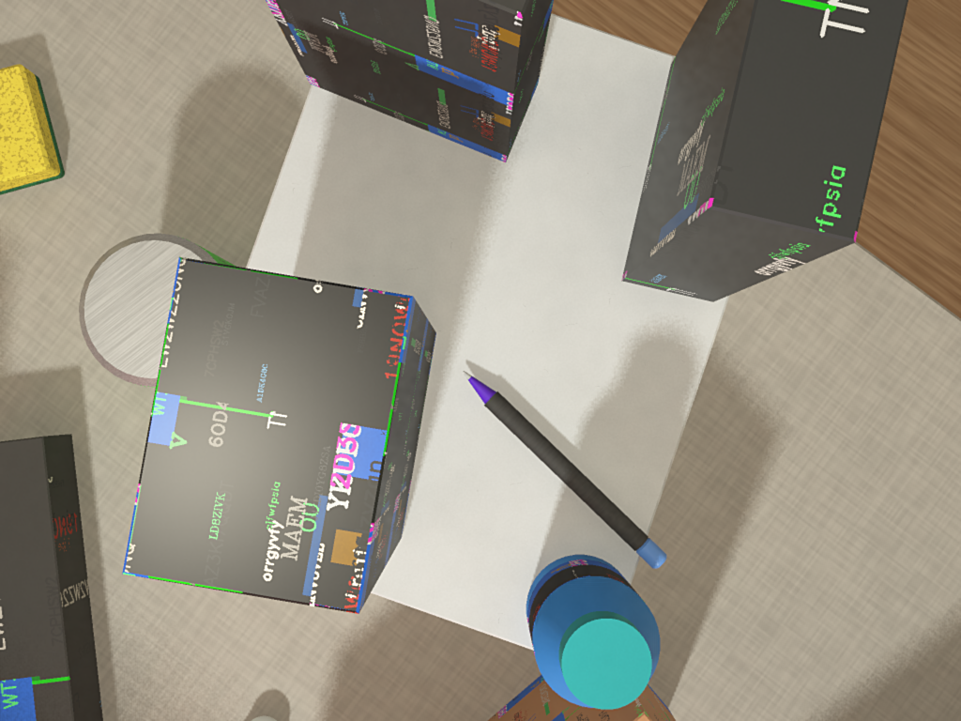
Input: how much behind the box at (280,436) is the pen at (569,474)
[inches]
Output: roughly 6.1 inches
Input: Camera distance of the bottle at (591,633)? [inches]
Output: roughly 14.1 inches
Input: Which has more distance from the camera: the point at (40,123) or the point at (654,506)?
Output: the point at (40,123)
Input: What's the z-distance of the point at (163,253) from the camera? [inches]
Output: roughly 20.3 inches
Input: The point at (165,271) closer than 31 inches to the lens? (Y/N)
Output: Y
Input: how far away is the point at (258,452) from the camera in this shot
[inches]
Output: roughly 11.5 inches
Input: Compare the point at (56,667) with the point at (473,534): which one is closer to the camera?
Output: the point at (473,534)
